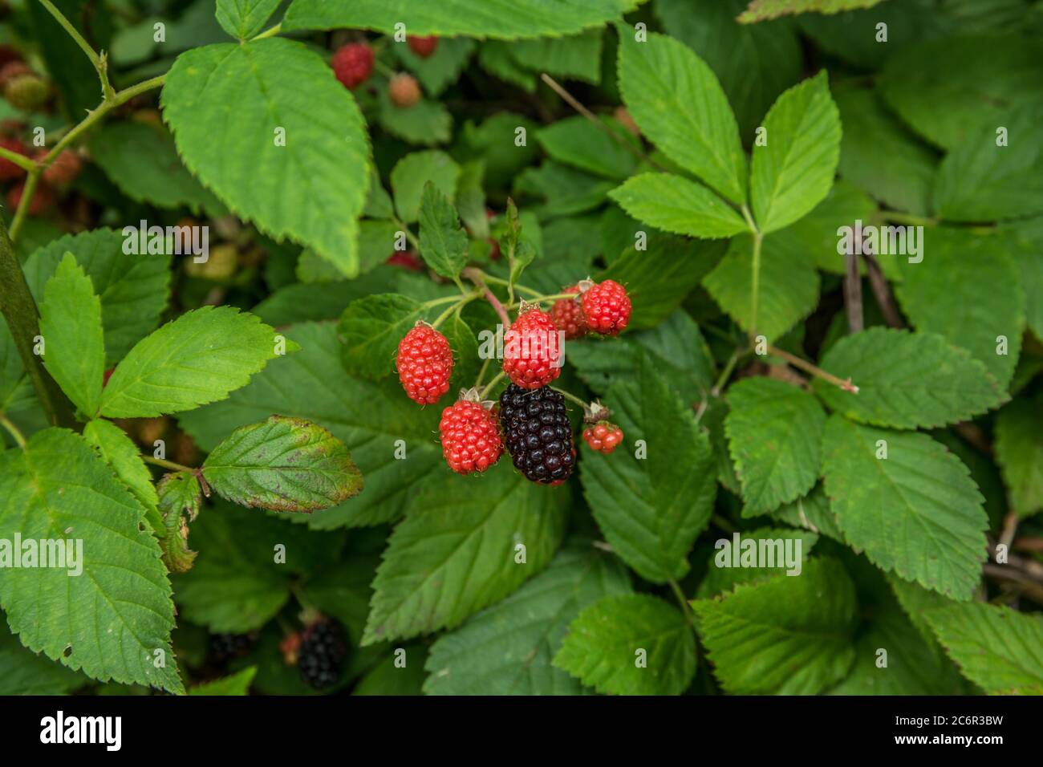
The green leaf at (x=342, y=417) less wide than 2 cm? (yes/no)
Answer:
no
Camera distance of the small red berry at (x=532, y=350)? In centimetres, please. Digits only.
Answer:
21.8
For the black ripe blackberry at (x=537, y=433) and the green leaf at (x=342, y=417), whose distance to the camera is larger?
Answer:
green leaf
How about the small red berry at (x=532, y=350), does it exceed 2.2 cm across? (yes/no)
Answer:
no
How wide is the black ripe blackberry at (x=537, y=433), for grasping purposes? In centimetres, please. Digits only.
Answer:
1.5
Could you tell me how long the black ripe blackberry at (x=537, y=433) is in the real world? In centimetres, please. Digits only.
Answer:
2.3
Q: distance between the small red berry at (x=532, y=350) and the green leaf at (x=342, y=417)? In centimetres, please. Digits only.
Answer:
8.5
